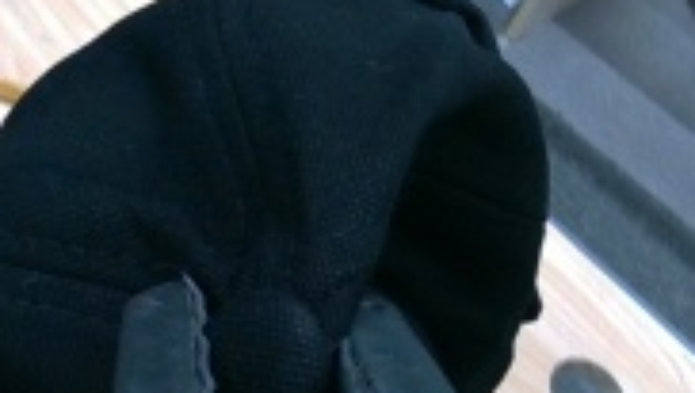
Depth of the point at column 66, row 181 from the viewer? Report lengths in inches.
Roughly 4.4 in from the viewpoint.
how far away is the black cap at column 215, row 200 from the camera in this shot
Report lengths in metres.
0.110 m.
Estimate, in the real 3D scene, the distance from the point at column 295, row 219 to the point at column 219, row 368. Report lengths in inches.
They're about 0.8 in apart.
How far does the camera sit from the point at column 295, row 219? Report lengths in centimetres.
10.1 cm or so.
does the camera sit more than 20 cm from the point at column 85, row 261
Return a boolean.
false
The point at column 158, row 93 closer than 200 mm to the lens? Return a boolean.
true
